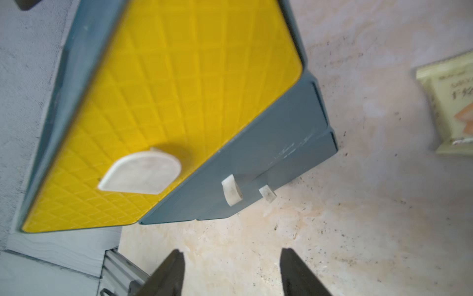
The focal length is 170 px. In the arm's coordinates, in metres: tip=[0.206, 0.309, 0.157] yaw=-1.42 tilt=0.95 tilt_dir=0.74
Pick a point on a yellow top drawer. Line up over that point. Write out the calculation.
Yellow top drawer: pixel (179, 102)
Going straight down, the gripper lands at: (309, 227)
Gap right in the image ≈ 0.006 m (measured parallel to the ground, though from here the point appears left of the landing spot)
Gap up in the image ≈ 0.061 m
Image right, in the arm's axes = (cos(yaw), sin(yaw)) = (cos(-1.42), sin(-1.42)) = (0.150, -0.989)
Image up, in the arm's axes = (-sin(yaw), cos(yaw)) = (0.989, 0.150)
Move = gap right × image right + gap up × image up = 0.006 × (0.150, -0.989) + 0.061 × (0.989, 0.150) = (0.061, 0.003) m
Goal = tip + move = (0.206, 0.309) + (0.061, 0.003) = (0.267, 0.312) m
Length of the move = √(0.061² + 0.003²) = 0.061 m
Lined up already (within 0.02 m)? 0.061 ≥ 0.02, so no
